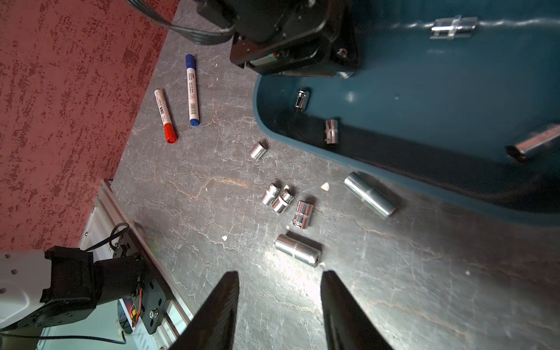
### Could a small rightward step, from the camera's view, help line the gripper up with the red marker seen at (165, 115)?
No.

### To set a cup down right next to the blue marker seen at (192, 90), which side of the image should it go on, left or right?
Left.

